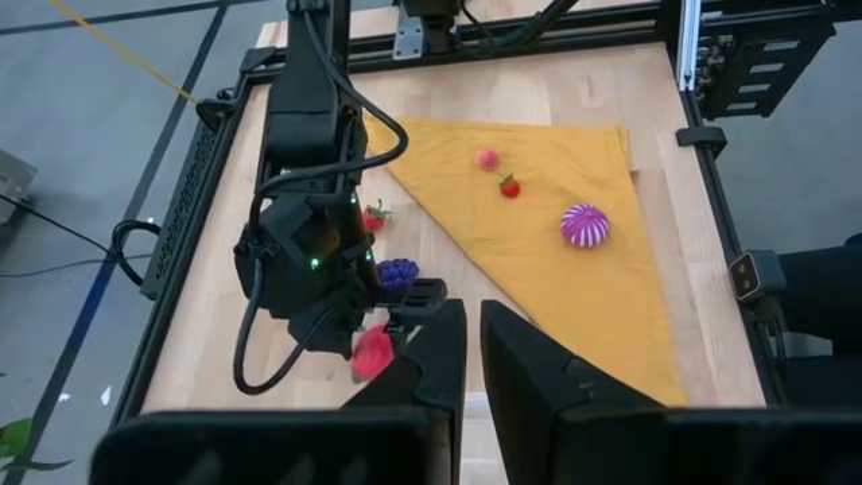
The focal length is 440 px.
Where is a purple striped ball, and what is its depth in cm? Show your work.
Location: (585, 227)
Edges: (568, 209), (601, 242)
Size in pixels = √((601 − 568)² + (242 − 209)²) = 47 px
Physical size ≈ 5.4 cm
Distance = focal length × physical size ÷ size in pixels = 440 × 5.4 ÷ 47 = 50.6 cm
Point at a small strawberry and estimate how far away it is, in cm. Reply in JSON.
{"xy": [375, 216], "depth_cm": 60.2}
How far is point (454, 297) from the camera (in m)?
0.55
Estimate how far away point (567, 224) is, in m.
0.53
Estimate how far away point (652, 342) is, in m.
0.48
